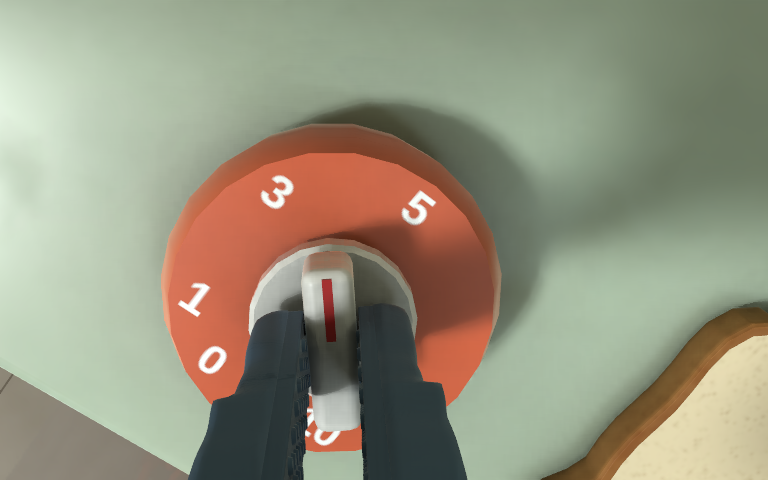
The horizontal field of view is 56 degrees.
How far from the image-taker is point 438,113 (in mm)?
196

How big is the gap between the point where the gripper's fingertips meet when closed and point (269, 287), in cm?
1.9

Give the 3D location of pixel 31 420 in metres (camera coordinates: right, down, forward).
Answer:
(-0.566, 0.290, 1.170)

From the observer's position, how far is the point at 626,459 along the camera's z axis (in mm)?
218

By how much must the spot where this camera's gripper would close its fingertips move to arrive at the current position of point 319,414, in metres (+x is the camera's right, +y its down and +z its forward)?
(-0.003, 0.015, -0.006)

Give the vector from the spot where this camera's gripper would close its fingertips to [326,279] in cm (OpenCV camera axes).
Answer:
(0.0, -1.5, -1.6)

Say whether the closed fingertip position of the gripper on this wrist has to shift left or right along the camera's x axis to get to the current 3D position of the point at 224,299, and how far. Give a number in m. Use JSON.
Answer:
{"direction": "left", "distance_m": 0.027}

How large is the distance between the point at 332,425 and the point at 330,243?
0.134 feet

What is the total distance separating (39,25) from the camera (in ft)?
0.599

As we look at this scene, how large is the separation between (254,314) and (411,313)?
0.120ft

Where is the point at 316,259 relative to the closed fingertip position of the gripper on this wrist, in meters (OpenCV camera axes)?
(-0.003, -0.019, -0.008)

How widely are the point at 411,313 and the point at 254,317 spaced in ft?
0.120

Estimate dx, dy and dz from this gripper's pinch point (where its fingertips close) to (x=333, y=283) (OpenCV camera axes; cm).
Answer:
(0.1, -1.4, -1.5)

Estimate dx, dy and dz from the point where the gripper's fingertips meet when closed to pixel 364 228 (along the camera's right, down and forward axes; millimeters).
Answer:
(7, -26, 6)

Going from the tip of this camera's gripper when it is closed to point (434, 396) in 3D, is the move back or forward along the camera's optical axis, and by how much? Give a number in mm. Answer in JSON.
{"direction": "back", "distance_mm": 43}

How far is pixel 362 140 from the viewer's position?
172 millimetres

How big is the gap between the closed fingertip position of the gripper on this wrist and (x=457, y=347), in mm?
35

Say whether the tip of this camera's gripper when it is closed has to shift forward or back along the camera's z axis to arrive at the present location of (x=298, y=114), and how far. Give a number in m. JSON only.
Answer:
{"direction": "forward", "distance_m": 0.027}

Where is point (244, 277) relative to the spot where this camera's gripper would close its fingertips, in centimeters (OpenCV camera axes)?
(-2.2, -1.4, 0.8)

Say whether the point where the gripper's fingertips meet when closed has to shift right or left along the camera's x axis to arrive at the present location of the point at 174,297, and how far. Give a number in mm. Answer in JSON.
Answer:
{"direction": "left", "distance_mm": 39}
